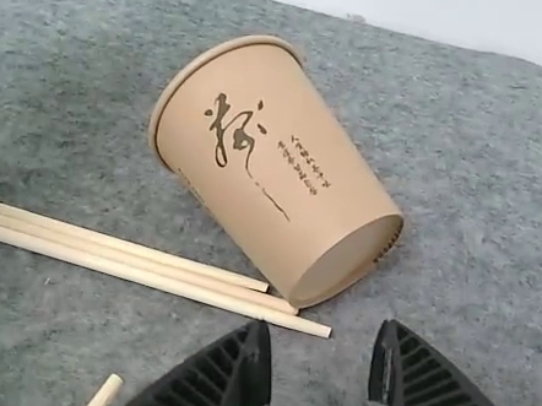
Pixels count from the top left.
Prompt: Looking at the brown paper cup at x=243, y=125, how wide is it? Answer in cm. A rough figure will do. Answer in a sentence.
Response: The real width of the brown paper cup at x=243, y=125 is roughly 6 centimeters.

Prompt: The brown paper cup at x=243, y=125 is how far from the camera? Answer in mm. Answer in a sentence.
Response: The brown paper cup at x=243, y=125 has a depth from the camera of 195 millimeters.

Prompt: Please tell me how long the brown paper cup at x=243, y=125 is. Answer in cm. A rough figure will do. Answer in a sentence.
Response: At full length, the brown paper cup at x=243, y=125 measures close to 10 centimeters.

